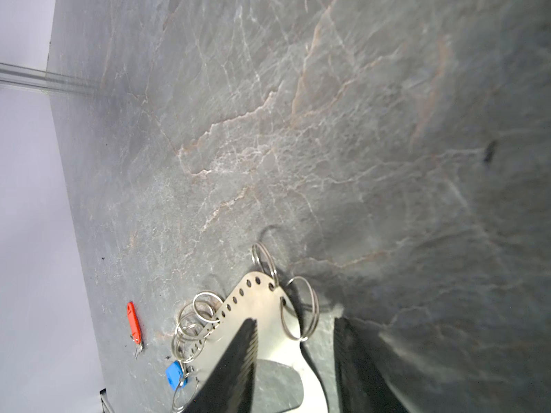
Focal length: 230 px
viewer distance to pixel (100, 271) = 42.9 cm
line length pixel (100, 271) to pixel (537, 74) = 53.9 cm
depth of pixel (484, 396) = 6.4 cm
more distant: pixel (469, 363) or pixel (53, 95) = pixel (53, 95)
pixel (167, 72) depth from viewpoint = 16.8 cm
pixel (199, 344) depth estimate = 19.1 cm
est. distance pixel (484, 396) to pixel (199, 344) = 18.0 cm
